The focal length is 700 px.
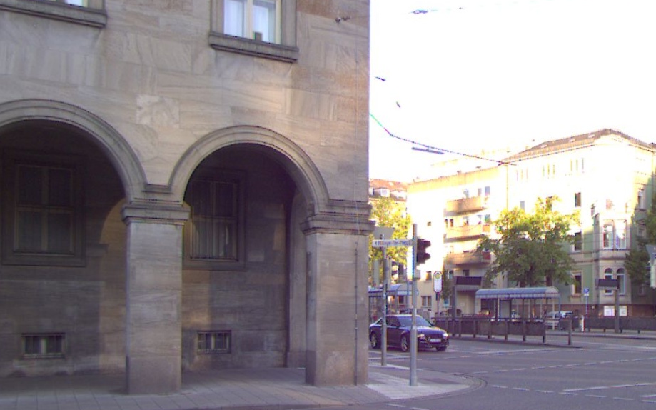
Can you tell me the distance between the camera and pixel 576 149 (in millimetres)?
63680

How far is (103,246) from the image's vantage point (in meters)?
16.8

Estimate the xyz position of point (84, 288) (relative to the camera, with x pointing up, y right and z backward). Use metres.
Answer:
(-1.83, -5.35, -16.63)

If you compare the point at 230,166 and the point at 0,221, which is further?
the point at 230,166

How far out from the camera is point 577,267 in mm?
62444

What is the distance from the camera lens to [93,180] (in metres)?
17.0

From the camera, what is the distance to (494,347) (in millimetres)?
26256

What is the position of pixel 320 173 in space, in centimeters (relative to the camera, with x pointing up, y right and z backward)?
(62, -12, -1520)

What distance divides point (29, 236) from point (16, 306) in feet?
5.01

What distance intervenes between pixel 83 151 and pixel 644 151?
194ft

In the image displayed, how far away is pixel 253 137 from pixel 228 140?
601 mm

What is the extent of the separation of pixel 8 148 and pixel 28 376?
186 inches

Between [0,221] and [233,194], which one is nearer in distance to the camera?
[0,221]

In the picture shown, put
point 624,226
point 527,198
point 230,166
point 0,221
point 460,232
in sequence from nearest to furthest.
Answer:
point 0,221 → point 230,166 → point 624,226 → point 527,198 → point 460,232

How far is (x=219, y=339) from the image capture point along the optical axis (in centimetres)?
1768

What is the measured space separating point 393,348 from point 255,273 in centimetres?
1047

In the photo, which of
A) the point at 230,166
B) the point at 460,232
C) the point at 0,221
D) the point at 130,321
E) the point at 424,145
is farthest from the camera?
the point at 460,232

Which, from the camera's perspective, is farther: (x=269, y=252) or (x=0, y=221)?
(x=269, y=252)

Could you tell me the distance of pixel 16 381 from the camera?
1434cm

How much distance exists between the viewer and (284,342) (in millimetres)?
17978

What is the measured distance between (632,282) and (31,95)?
5857cm

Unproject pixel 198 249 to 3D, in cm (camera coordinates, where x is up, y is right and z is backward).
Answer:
(-108, -309, -1788)

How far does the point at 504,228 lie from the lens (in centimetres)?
6175
